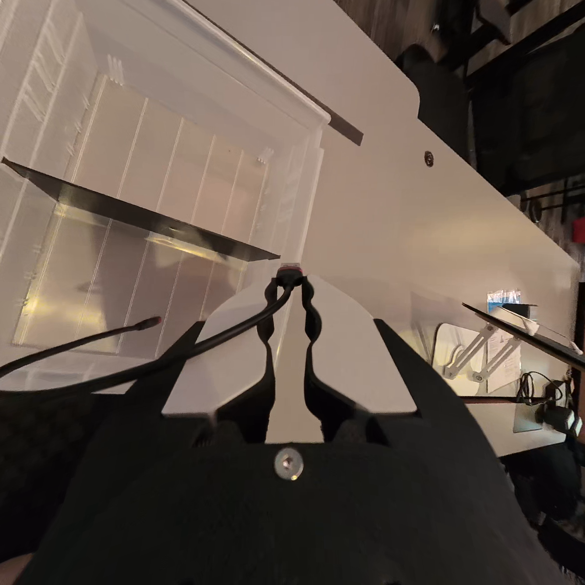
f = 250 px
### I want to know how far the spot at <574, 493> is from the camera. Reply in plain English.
Approximately 1076 mm.

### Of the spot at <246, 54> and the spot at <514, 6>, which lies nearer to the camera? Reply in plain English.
The spot at <246, 54>, by the look of it.

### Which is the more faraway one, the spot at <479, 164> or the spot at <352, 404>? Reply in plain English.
The spot at <479, 164>, I'd say.

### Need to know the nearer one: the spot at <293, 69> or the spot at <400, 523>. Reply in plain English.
Pretty sure it's the spot at <400, 523>.

